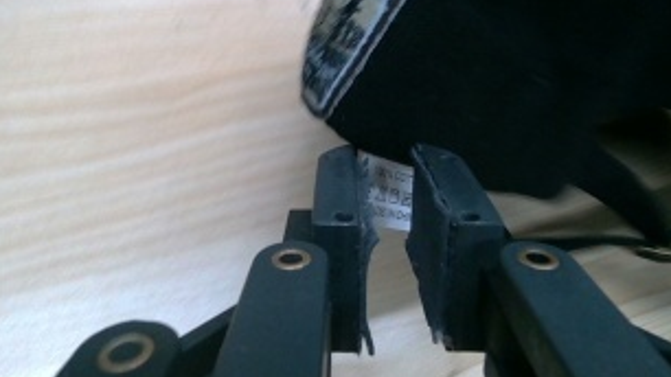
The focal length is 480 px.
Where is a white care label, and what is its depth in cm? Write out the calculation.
Pixel: (387, 174)
Opposite edges: (384, 161), (384, 226)
Size in the image = 226 − 161 = 65 px
Actual size ≈ 1.7 cm
Depth = focal length × actual size / size in the image = 480 × 1.7 / 65 = 12.6 cm
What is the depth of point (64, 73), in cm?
20.0
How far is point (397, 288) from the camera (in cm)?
17.1
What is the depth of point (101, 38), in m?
0.213
